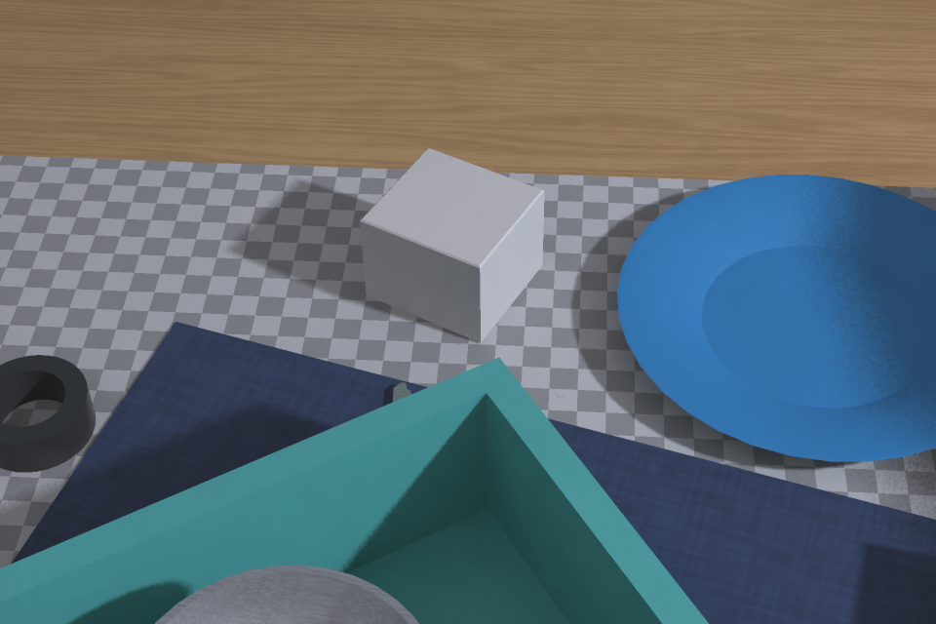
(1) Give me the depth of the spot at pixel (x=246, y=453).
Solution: Roughly 0.664 m.
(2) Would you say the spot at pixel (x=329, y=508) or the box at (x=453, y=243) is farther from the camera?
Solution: The box at (x=453, y=243).
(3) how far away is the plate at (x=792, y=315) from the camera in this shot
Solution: Roughly 0.713 m.
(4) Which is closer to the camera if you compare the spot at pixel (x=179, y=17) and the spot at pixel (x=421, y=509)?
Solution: The spot at pixel (x=421, y=509).
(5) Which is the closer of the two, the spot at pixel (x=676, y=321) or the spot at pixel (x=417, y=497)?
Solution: The spot at pixel (x=417, y=497).
